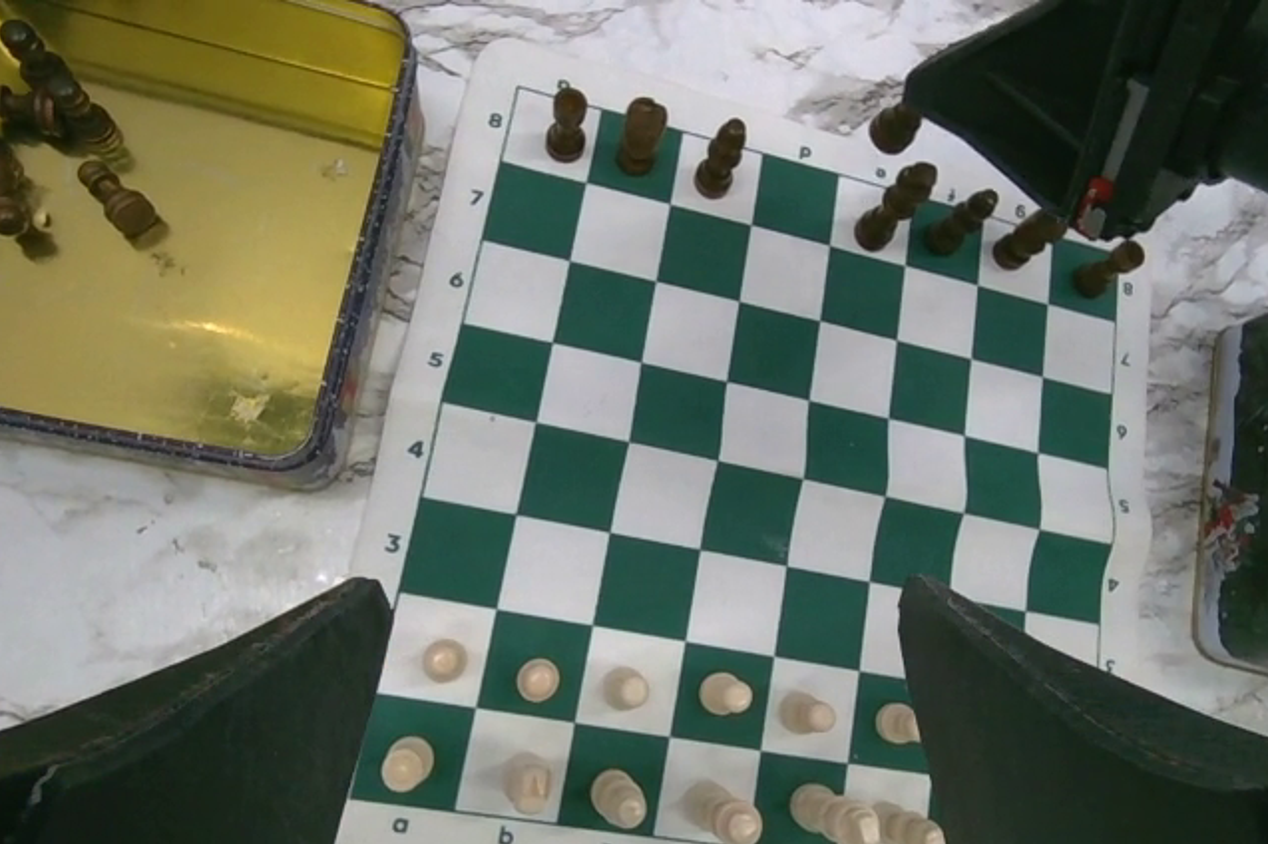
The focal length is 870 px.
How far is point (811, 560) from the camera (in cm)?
35.8
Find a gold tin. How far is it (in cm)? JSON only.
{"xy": [168, 349], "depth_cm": 31.6}
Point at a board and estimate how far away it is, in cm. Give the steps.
Location: (735, 419)
Edge pixels: (383, 438), (1132, 598)
Size in pixels = √((1132 - 383)² + (598 - 438)²) = 766 px
True size ≈ 33.0 cm
Distance from the camera = focal length × true size / size in pixels = 870 × 33.0 / 766 = 37.5 cm
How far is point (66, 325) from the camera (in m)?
0.310
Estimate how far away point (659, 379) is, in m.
0.358
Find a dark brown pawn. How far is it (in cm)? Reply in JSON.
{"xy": [713, 178], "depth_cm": 37.2}
